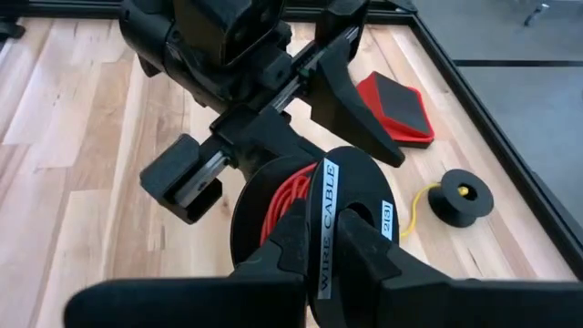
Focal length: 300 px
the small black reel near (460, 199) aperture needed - 71 mm
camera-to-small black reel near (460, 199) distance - 358 mm
